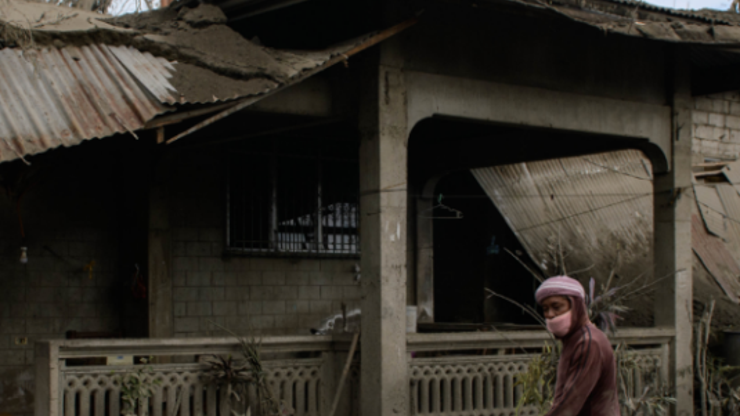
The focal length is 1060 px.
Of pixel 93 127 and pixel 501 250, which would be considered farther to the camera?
pixel 501 250

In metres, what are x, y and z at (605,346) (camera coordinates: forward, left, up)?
(5.63, -1.23, -0.73)

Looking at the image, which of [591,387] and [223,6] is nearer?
[591,387]

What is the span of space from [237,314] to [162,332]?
3.27 ft

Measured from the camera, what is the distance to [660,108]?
11.0 m

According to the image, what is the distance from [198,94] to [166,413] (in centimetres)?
250

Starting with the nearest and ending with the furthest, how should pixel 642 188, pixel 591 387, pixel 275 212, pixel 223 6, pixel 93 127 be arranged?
pixel 591 387
pixel 93 127
pixel 223 6
pixel 275 212
pixel 642 188

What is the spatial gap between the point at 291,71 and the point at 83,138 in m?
1.79

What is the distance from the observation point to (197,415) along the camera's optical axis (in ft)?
27.3

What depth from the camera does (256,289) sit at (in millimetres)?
11584

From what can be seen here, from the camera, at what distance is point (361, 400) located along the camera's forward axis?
8.95 m

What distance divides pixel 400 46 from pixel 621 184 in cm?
637

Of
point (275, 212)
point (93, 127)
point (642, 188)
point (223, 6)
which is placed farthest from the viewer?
point (642, 188)

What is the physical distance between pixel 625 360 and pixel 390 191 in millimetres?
2889

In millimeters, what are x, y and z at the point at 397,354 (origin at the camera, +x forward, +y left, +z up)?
(8854, -228, -1230)

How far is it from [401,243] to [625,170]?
21.5ft

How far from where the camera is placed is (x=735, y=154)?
16.1 m

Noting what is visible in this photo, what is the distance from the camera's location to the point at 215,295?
36.8ft

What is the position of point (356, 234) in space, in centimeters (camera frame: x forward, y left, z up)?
(1245, 17, -31)

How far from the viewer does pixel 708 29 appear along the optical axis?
32.5 ft

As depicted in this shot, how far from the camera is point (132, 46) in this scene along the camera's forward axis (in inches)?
330

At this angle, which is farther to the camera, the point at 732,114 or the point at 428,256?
the point at 732,114

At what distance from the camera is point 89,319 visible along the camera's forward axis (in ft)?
35.4
